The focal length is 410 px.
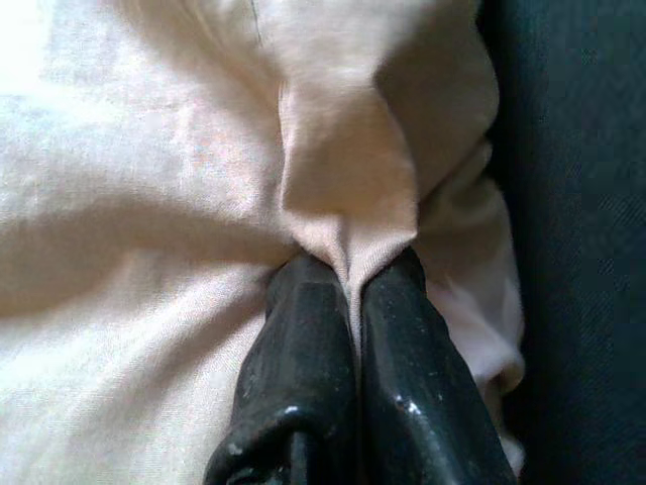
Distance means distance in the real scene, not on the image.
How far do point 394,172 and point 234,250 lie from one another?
0.04m

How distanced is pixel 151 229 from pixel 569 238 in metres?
0.13

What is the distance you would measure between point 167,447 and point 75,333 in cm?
3.3

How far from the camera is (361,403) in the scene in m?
0.06

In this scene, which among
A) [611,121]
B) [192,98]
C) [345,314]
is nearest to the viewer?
[345,314]

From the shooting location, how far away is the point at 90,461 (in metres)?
0.08

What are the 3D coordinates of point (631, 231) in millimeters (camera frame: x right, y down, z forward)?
(93, -2, 121)

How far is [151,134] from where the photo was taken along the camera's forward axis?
88 mm

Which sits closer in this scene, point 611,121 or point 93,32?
point 93,32

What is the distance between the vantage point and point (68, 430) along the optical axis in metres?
0.08

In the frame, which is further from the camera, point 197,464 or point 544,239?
point 544,239

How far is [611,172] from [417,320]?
103 mm

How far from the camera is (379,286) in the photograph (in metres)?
0.07

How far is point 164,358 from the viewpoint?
85mm

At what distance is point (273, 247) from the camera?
8.5 cm

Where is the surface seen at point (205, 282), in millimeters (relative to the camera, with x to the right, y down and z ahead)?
(-25, 10, 89)

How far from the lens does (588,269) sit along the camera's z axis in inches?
5.13

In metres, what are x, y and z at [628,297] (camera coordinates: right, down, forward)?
(0.093, 0.018, 0.122)

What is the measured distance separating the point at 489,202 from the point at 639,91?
0.167 feet

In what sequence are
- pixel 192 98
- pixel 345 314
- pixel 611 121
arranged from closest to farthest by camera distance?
1. pixel 345 314
2. pixel 192 98
3. pixel 611 121

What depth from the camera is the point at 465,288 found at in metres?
0.12

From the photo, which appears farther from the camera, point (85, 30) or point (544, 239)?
point (544, 239)

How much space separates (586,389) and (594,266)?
42 mm
